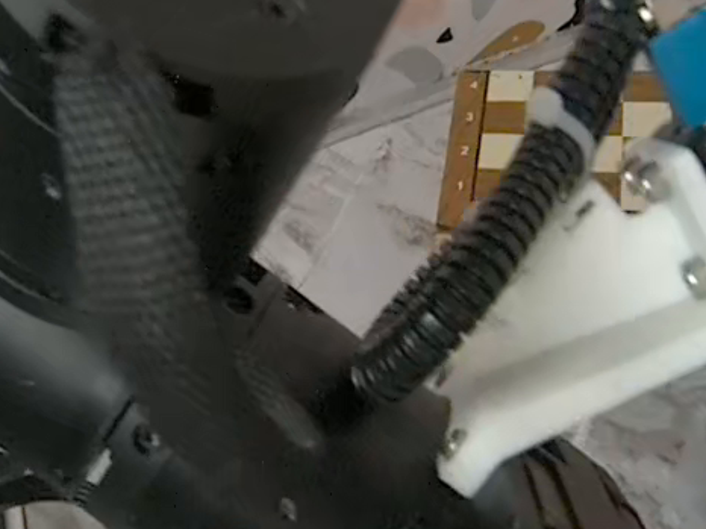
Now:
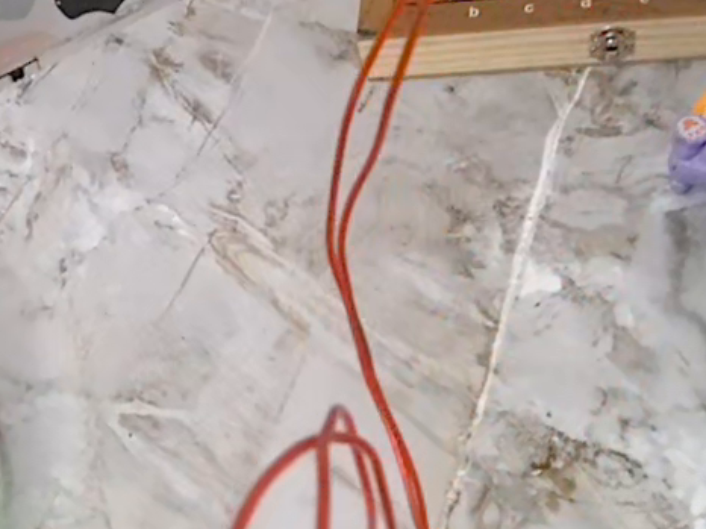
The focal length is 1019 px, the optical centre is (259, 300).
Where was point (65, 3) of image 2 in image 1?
hidden
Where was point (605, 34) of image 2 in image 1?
hidden
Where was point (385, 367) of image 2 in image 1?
out of view
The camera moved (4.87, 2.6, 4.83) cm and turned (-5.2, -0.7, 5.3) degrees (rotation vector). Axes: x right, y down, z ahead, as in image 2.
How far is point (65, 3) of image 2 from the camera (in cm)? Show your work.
In image 1: hidden, so can't triangulate
Depth: about 65.6 cm
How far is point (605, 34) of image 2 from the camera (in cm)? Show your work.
In image 1: hidden, so can't triangulate
Depth: about 46.9 cm
